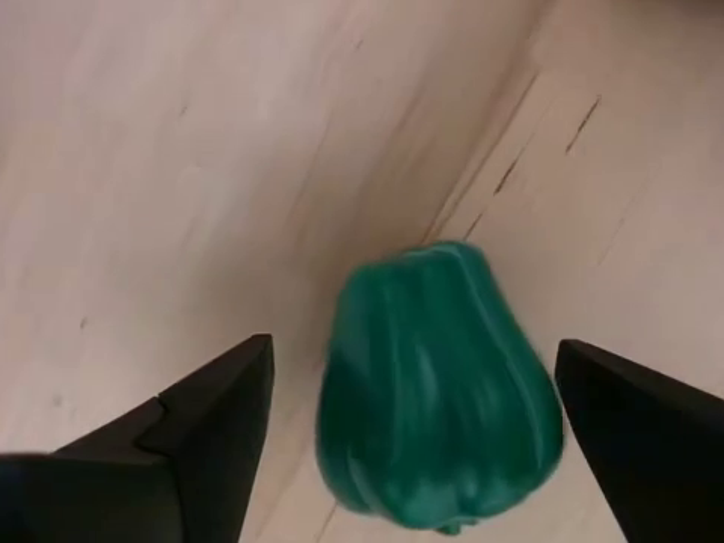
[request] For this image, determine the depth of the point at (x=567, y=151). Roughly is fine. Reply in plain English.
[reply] The point at (x=567, y=151) has a depth from the camera of 126 millimeters.
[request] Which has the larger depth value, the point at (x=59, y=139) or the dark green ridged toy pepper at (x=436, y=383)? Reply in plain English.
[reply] Comparing how far the point at (x=59, y=139) and the dark green ridged toy pepper at (x=436, y=383) are from the camera, the farther is the point at (x=59, y=139).
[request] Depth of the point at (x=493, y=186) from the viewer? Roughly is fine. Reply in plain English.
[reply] The distance from the camera to the point at (x=493, y=186) is 125 millimeters.
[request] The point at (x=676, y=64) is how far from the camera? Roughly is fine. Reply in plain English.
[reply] The point at (x=676, y=64) is at a depth of 125 millimeters.
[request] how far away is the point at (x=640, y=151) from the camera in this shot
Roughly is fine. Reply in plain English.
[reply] The range from the camera to the point at (x=640, y=151) is 127 millimeters.
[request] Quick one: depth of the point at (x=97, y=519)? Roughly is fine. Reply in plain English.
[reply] The depth of the point at (x=97, y=519) is 45 millimeters.
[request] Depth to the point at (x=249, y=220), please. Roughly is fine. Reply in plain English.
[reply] Looking through the camera, the point at (x=249, y=220) is about 122 millimeters away.
